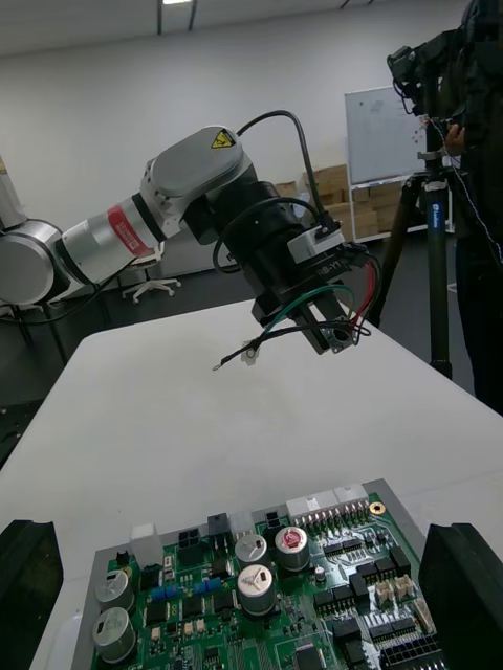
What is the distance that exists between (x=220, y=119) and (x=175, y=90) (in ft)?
1.809

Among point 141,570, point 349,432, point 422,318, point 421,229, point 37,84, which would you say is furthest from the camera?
point 421,229

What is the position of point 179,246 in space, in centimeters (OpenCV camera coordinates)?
(-76.7, -104.4, 479.4)

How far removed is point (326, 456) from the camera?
529 mm

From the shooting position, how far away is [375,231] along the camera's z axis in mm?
4667

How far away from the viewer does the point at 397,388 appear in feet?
2.148

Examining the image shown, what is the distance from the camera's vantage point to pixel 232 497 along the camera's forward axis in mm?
486

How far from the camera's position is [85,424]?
0.718 m

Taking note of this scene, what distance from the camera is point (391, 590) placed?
7.87 inches

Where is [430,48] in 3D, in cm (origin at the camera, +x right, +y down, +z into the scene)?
(39.6, -61.8, 87.4)

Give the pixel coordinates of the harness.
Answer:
(280, 332)

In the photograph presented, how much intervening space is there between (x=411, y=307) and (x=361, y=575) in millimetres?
3002

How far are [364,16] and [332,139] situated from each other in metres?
1.278

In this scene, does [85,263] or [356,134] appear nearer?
[85,263]

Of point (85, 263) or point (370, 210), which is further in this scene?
point (370, 210)

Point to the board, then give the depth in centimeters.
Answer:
(272, 607), 20.4 centimeters

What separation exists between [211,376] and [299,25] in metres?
4.957

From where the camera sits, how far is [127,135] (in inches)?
173.74

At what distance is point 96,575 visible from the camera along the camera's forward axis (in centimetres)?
24.0
